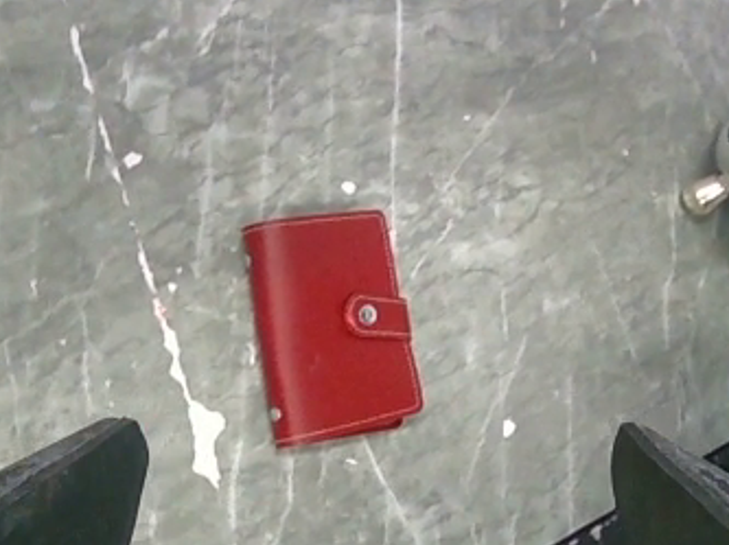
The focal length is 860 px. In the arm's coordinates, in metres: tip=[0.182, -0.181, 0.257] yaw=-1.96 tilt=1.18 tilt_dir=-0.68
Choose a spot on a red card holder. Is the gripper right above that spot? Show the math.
Red card holder: pixel (331, 309)
Spot straight below the gripper: (71, 486)
Gap right in the picture: about 0.108 m
Gap up in the picture: about 0.087 m
Picture right, in the arm's axes = (cos(yaw), sin(yaw)) = (cos(-1.96), sin(-1.96)) = (-0.379, -0.925)
Picture up, in the arm's axes = (-sin(yaw), cos(yaw)) = (0.925, -0.379)
Move = gap right * picture right + gap up * picture up = 0.108 * (-0.379, -0.925) + 0.087 * (0.925, -0.379) = (0.040, -0.133) m
New position = tip + move = (0.182, -0.181) + (0.040, -0.133) = (0.222, -0.314) m
Length of the move = sqrt(0.040^2 + (-0.133)^2) = 0.139 m
Lined up (within 0.02 m)? 0.139 >= 0.02, so no
